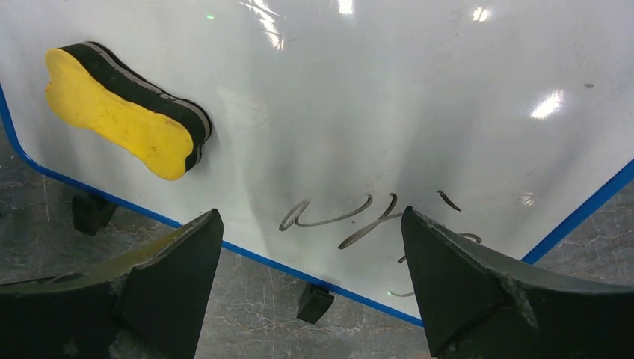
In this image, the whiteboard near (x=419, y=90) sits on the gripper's right.
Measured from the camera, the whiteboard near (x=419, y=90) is 130 mm away.
